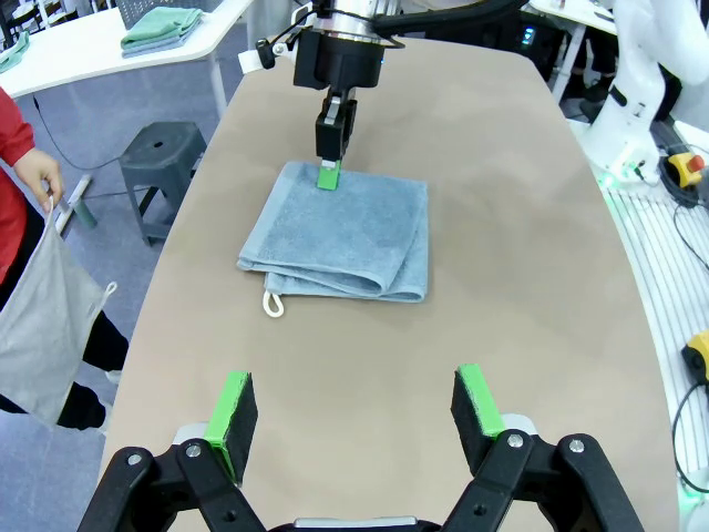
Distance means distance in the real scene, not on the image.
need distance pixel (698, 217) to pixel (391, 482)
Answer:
Approx. 95.9 cm
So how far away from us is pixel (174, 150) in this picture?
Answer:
Approx. 124.9 cm
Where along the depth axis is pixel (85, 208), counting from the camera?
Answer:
Approx. 154.9 cm
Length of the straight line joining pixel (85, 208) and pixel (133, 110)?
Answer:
Approx. 95.4 cm
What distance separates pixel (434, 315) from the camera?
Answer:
Approx. 40.8 cm
